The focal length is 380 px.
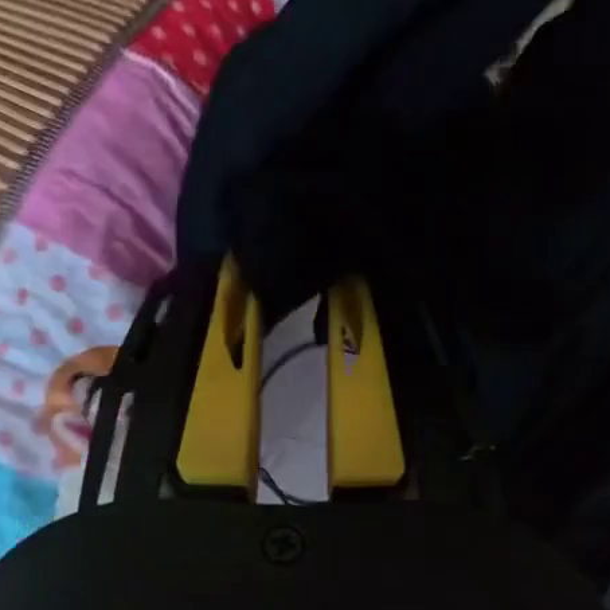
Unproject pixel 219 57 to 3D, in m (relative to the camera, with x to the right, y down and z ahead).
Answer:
(-0.050, -0.141, 0.184)

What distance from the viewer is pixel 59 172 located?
151mm

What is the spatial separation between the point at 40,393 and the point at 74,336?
3.2 cm

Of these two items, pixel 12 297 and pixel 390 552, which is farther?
pixel 12 297

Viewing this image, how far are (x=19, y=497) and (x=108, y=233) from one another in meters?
0.14

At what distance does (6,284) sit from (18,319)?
1.7 cm

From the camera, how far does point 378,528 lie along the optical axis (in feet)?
0.17

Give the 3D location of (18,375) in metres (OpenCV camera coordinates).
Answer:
(-0.131, 0.037, 0.144)

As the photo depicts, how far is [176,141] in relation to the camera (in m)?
0.17

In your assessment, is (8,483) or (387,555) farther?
(8,483)

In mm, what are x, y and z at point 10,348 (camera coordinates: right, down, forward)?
(-135, 25, 143)

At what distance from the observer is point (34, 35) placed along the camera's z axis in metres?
0.15

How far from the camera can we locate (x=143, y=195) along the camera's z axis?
0.17m

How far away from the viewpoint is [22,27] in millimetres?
144

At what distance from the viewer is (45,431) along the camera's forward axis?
14.9 cm

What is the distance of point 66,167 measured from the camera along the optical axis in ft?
0.50

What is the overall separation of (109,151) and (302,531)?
0.18m

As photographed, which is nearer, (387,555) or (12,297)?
(387,555)

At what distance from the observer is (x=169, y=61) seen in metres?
0.17

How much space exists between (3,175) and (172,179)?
88mm

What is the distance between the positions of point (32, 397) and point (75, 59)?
17.5 centimetres
